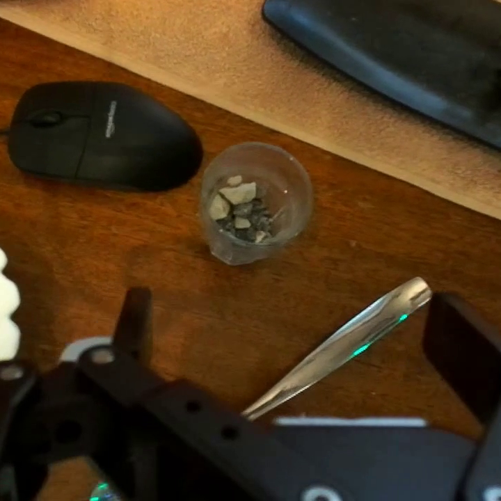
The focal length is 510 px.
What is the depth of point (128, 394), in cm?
9.9
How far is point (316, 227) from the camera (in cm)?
29.5
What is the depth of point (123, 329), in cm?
12.9
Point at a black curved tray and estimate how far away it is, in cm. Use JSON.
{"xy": [417, 47], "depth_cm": 32.2}
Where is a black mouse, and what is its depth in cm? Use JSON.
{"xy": [95, 134], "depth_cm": 26.7}
